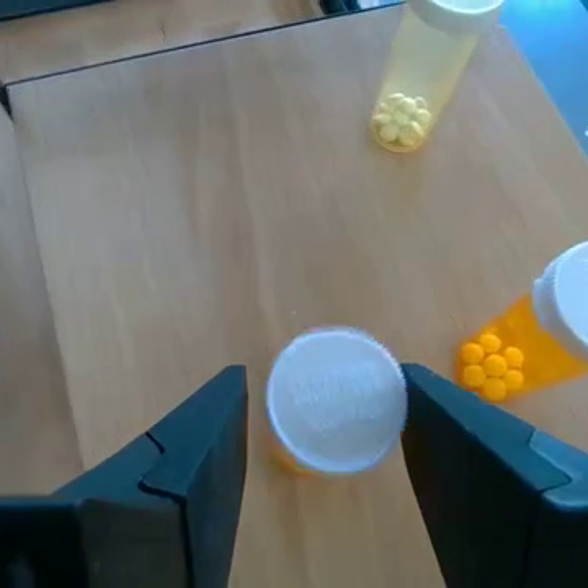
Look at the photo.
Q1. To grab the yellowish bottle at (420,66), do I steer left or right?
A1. Right

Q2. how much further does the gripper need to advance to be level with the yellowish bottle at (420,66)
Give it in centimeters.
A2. About 7.5 cm

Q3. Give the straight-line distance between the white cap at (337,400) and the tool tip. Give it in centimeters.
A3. About 1.3 cm

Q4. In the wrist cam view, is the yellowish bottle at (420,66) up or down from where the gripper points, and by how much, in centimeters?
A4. 6.4 cm up

